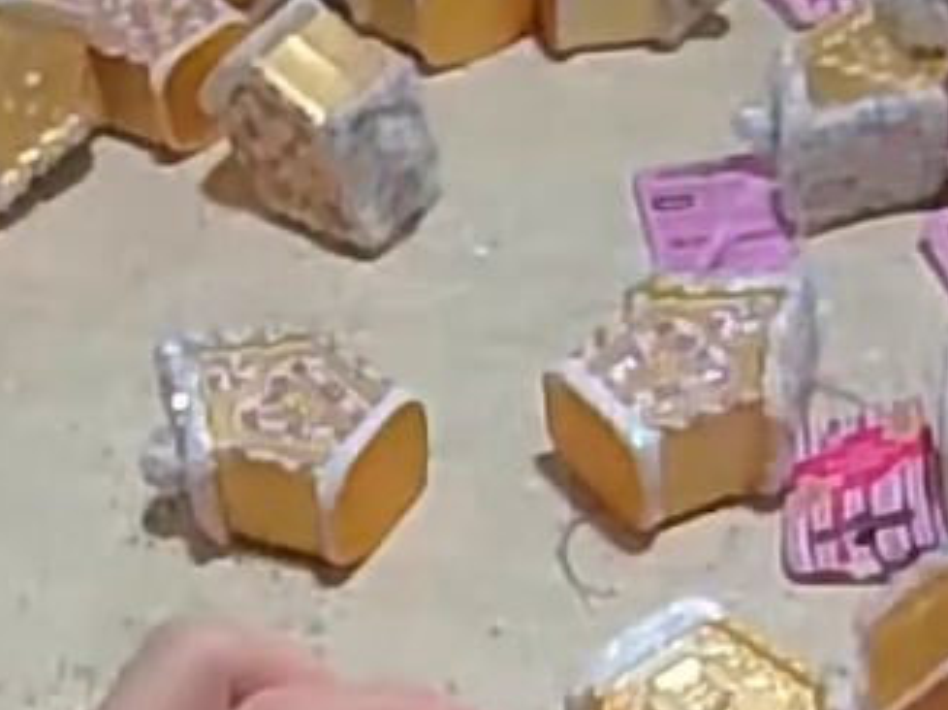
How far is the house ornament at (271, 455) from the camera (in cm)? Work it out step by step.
Edge pixels: (146, 457), (429, 457)
Physical span: about 8.8 cm
Apparent span = 429 - 146 = 283 px
Focal length: about 1840 px
Distance from the camera = focal length * physical span / apparent span = 1840 * 8.8 / 283 = 57.2 cm
